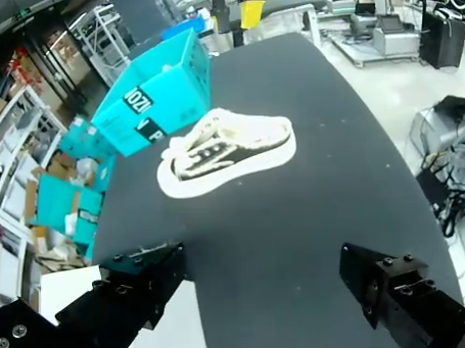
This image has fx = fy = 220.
Q1. A horizontal scan of the image sees the shoebox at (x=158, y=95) before the shoe. At which edge, left or right, does the scan finish?
A1. right

Q2. Would a robot be mistaken if it reported that the shoe appears left of the shoebox in the camera image?
A2. yes

